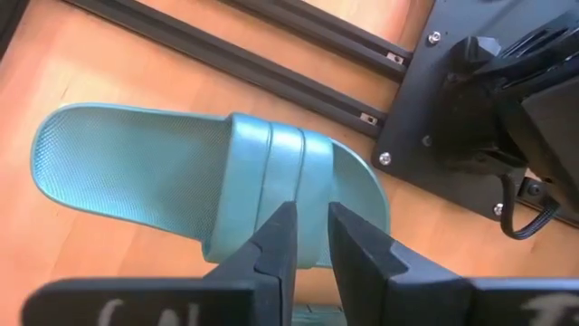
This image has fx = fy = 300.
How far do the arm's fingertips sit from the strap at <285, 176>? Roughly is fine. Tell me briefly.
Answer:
The separation between the fingertips and the strap at <285, 176> measures 9 cm.
